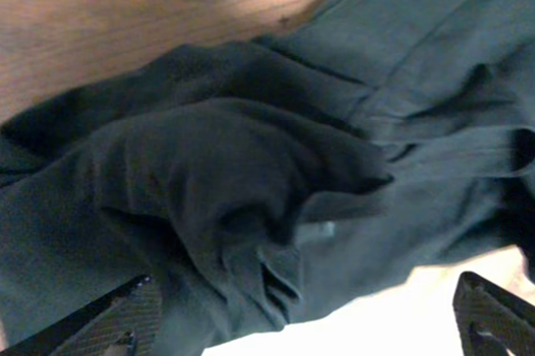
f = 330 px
| lateral correction for the garment at [310, 161] (meters; positive means left) | -0.005 |
| forward gap from the jaw tips along the gripper's pointing direction to the garment at [310, 161] (meters) | 0.052 |
